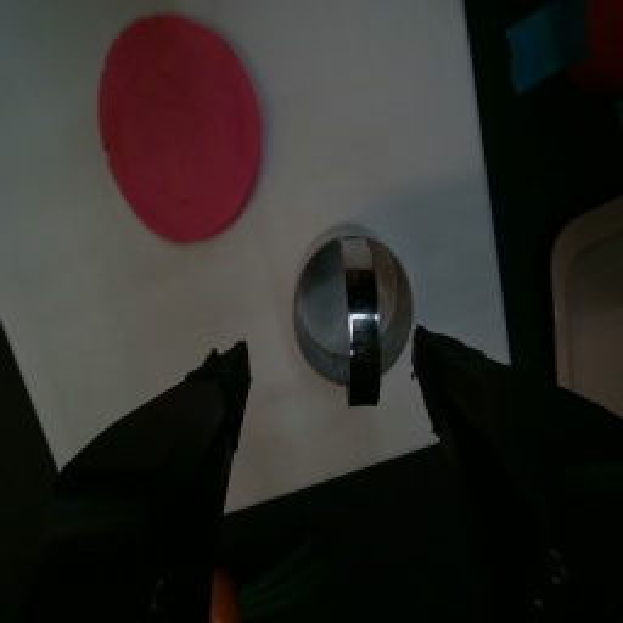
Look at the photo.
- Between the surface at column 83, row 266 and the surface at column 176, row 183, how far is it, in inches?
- About 2.5 in.
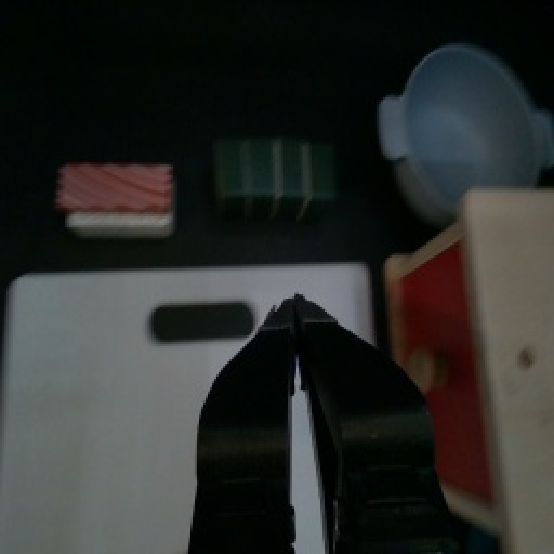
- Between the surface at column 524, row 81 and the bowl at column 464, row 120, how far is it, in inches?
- About 3.9 in.
